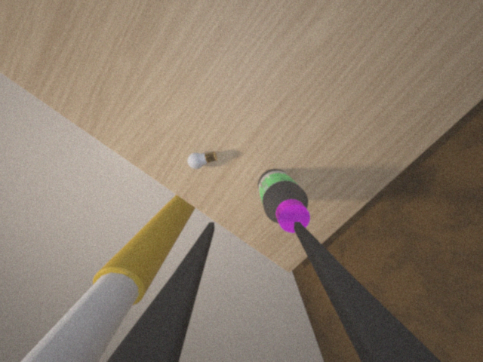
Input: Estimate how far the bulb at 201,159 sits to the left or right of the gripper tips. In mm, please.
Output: The left-right offset of the bulb at 201,159 with respect to the end effector is 66 mm left.
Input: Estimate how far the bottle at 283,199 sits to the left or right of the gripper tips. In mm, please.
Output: The left-right offset of the bottle at 283,199 with respect to the end effector is 31 mm right.
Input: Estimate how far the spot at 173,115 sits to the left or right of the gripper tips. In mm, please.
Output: The left-right offset of the spot at 173,115 with respect to the end effector is 104 mm left.
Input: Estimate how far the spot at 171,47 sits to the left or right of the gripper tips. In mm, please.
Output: The left-right offset of the spot at 171,47 with respect to the end effector is 98 mm left.
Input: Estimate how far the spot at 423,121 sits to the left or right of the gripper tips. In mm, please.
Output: The left-right offset of the spot at 423,121 with respect to the end effector is 240 mm right.
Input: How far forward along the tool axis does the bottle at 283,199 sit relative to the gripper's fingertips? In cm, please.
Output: The approach-axis offset between the TCP and the bottle at 283,199 is 3.2 cm.
